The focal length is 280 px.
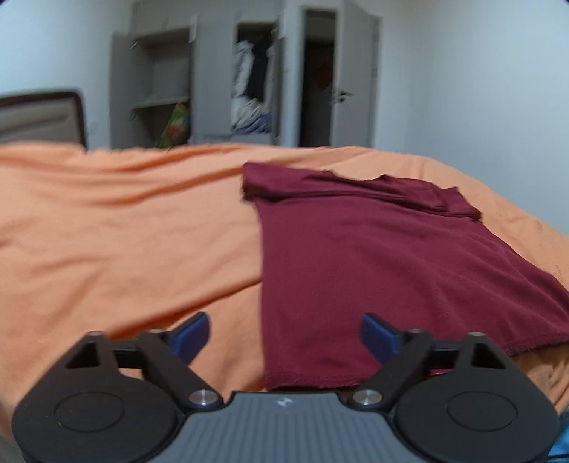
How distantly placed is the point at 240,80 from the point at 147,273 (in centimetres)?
311.6

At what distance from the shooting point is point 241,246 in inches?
11.76

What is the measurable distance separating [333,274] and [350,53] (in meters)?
2.705

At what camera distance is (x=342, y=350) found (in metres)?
0.173

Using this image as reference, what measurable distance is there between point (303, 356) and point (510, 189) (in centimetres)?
202.1

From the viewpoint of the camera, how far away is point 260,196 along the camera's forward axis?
1.473ft

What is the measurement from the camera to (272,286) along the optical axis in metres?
0.232

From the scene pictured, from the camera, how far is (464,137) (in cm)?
191.0

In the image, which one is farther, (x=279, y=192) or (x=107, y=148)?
(x=107, y=148)

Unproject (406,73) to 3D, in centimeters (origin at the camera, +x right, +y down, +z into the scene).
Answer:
(142.1, -189.2, 270.5)

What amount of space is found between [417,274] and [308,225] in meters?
0.147

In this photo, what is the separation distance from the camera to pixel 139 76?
2.798 meters

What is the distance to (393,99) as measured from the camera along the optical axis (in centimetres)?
284.7

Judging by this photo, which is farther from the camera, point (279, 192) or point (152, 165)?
point (152, 165)

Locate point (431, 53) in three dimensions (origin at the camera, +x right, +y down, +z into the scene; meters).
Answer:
(1.482, -1.860, 2.149)

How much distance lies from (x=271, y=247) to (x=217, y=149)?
0.625 meters

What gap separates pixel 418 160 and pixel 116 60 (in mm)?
3174

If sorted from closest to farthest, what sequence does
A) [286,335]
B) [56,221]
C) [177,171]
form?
[286,335], [56,221], [177,171]

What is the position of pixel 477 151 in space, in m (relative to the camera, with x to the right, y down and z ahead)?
(1.514, -0.662, 1.767)

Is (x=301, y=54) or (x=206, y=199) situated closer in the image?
(x=206, y=199)

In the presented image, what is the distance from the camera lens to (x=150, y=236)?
0.314 meters

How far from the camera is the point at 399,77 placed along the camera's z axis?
8.965 feet

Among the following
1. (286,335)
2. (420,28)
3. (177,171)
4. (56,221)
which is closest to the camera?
(286,335)
